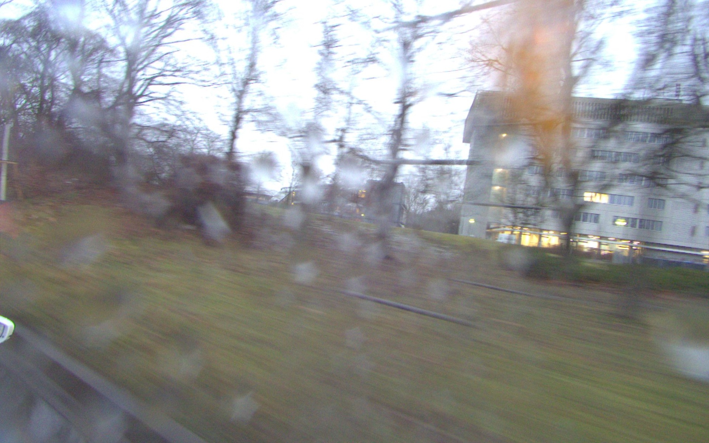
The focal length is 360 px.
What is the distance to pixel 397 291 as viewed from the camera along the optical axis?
827 cm

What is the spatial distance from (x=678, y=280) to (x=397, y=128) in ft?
53.2

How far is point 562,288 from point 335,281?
8599mm

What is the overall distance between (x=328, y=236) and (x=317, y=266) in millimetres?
7326

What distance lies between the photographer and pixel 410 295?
775cm

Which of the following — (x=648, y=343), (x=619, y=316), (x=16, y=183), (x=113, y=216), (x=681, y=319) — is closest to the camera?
(x=648, y=343)

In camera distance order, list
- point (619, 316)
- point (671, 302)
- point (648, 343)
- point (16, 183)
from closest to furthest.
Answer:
point (648, 343)
point (619, 316)
point (671, 302)
point (16, 183)

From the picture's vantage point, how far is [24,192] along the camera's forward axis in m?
12.6

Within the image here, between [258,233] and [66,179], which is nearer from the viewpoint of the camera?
[258,233]

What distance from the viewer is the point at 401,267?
13.0m

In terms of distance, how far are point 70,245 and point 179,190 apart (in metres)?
2.98

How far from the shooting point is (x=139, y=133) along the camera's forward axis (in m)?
11.9

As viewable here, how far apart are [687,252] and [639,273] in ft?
244

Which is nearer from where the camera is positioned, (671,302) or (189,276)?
(189,276)

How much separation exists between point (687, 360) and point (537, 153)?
4218mm

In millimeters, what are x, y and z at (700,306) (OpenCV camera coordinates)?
(11363, 2382, 12021)

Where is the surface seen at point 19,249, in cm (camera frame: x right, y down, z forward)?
(-640, 33, 691)

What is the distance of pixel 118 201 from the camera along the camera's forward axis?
12.0 metres

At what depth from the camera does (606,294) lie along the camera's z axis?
12.0 meters

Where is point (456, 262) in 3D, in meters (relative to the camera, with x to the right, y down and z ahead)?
(5.01, 1.50, 18.22)

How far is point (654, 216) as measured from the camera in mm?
7113

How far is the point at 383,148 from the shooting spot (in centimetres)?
278

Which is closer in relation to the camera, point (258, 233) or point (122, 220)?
point (122, 220)
